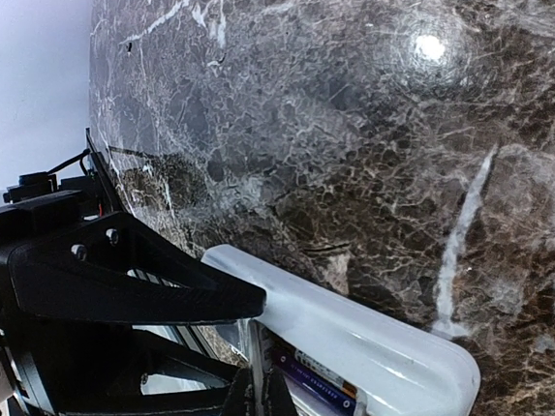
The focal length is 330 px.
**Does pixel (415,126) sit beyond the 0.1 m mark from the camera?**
No.

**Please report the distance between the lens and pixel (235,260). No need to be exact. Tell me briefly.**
Maybe 0.14 m.

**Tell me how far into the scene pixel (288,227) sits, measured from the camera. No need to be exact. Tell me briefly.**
About 0.12 m from the camera.

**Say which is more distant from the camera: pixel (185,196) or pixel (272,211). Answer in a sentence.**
I'd go with pixel (185,196).

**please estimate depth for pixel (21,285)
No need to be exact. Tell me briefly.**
Somewhere near 0.08 m.

